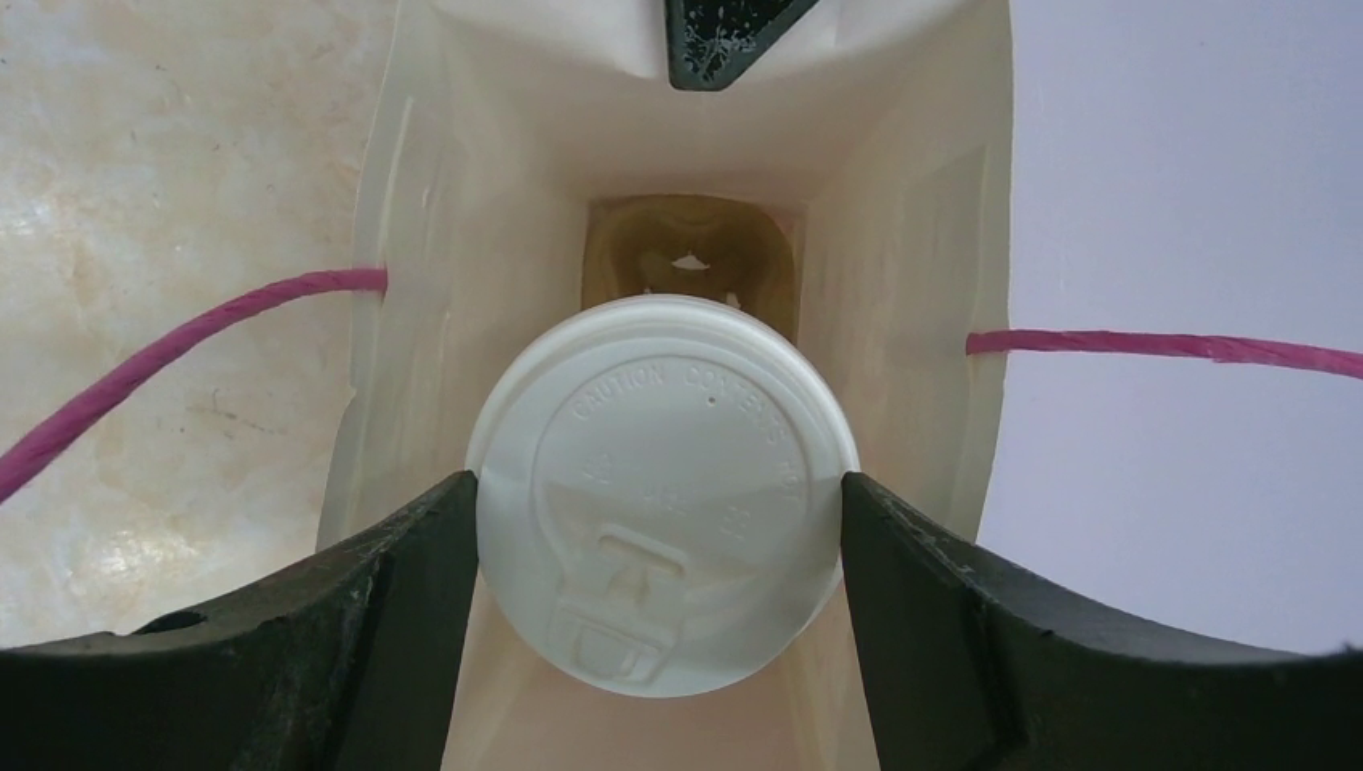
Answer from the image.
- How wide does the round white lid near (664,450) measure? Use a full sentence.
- The real width of the round white lid near (664,450) is roughly 7.7 cm.
